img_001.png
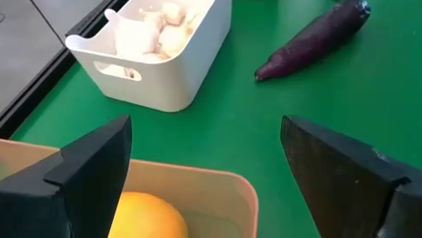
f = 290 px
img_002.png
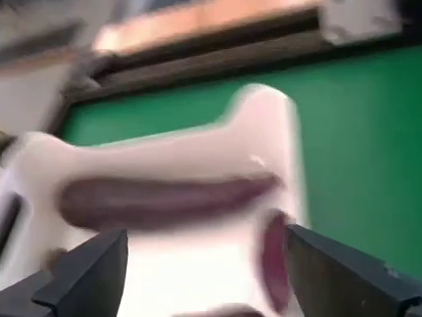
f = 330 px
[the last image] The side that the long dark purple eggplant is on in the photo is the left.
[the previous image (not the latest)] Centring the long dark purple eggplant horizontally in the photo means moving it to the left.
